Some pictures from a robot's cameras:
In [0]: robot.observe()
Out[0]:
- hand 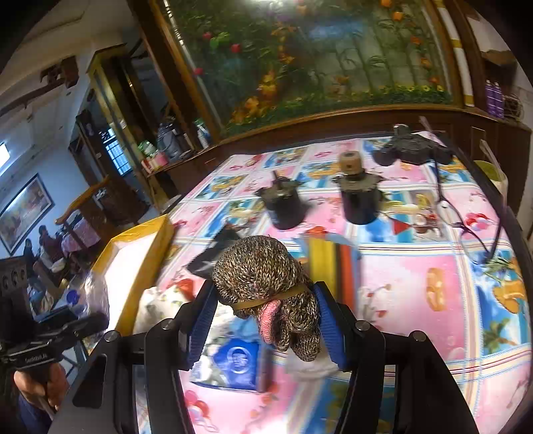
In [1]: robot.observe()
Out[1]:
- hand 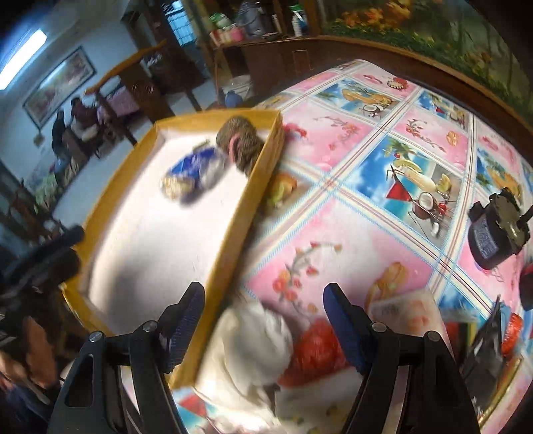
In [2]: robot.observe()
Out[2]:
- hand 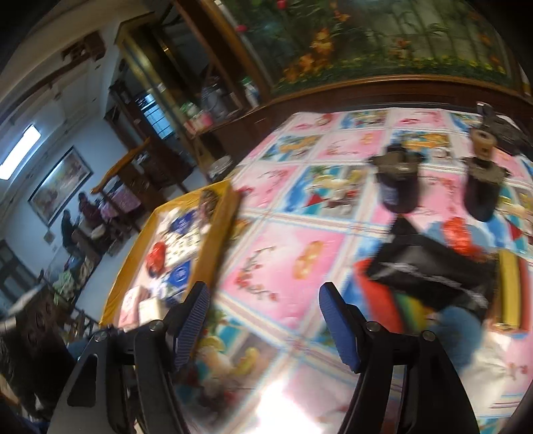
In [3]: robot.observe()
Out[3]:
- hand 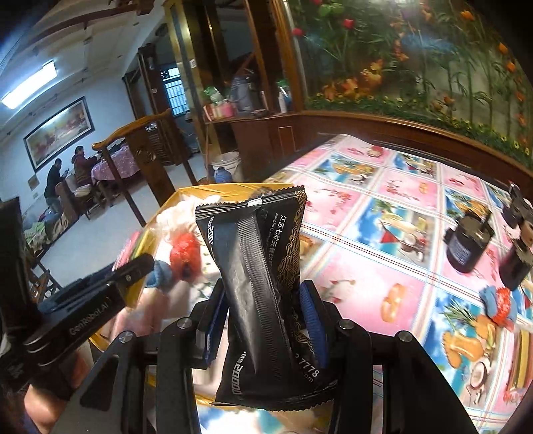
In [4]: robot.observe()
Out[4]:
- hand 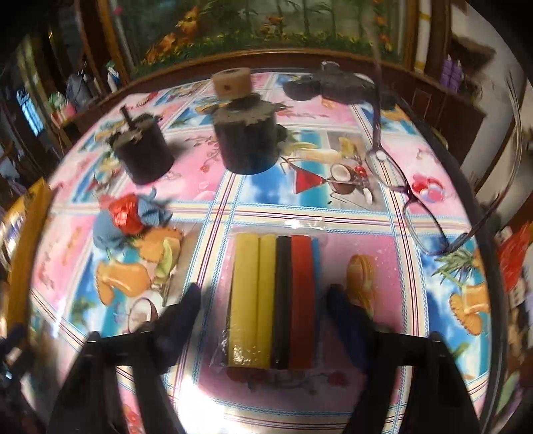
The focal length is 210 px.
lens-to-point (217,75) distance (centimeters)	13.6
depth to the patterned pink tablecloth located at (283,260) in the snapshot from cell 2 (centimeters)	25.0
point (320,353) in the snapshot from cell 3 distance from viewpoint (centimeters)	7.1
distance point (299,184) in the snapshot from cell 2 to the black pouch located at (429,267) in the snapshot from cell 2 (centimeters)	26.5
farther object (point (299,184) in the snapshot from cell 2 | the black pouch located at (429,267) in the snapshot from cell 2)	point (299,184) in the snapshot from cell 2
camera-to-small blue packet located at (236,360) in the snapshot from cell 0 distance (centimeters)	15.7
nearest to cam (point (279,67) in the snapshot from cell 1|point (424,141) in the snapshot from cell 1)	point (424,141) in the snapshot from cell 1
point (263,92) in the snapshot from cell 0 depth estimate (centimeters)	117.3
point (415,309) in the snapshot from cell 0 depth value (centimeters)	14.8
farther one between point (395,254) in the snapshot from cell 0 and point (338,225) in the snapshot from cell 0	point (338,225) in the snapshot from cell 0
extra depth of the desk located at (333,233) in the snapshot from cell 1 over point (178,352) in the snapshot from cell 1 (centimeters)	11.5
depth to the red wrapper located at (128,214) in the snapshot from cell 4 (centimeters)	14.1
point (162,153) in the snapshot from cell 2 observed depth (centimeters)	329.3
